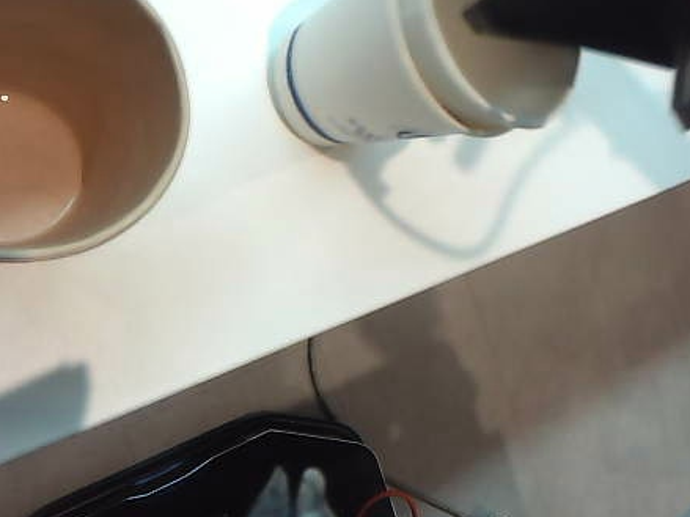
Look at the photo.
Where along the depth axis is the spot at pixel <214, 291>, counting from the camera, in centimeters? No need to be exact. approx. 27cm
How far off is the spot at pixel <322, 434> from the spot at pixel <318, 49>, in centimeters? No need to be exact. approx. 85cm
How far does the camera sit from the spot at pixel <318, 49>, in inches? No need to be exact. approx. 10in
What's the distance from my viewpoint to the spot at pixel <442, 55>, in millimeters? approx. 194mm
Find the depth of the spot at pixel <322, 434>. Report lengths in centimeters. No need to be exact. approx. 103cm
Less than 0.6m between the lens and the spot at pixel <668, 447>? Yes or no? no
